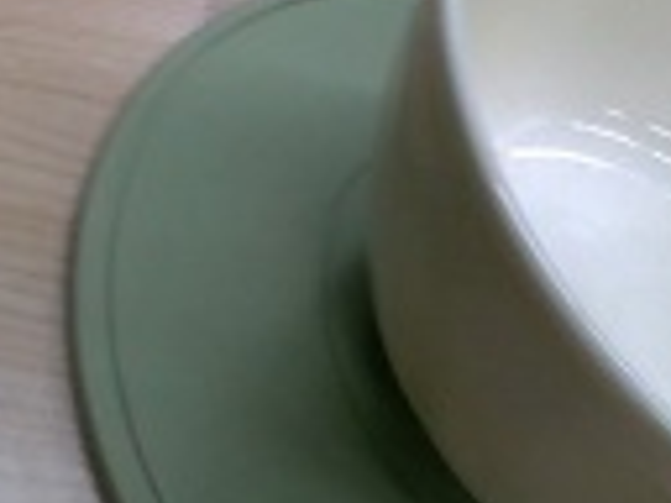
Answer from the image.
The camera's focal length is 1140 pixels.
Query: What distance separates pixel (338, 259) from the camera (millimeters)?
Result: 186 mm
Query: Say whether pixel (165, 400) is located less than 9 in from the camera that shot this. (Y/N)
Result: Y
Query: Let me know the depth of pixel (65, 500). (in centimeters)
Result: 15.3 cm
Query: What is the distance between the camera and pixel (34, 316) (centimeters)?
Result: 16.5 cm
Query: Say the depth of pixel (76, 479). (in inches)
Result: 6.1 in
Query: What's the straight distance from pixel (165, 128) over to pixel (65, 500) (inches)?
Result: 2.5 in
